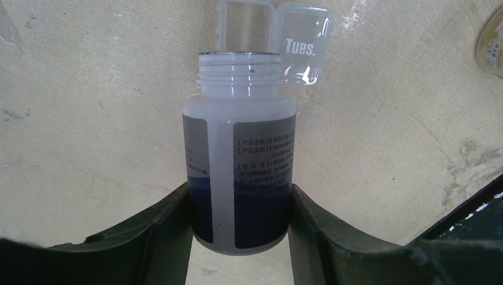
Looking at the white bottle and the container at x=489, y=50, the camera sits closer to the white bottle.
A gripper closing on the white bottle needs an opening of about 4.5 cm.
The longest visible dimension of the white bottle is 8.4 cm.
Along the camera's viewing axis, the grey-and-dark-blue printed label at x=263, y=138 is 9.8 cm out.
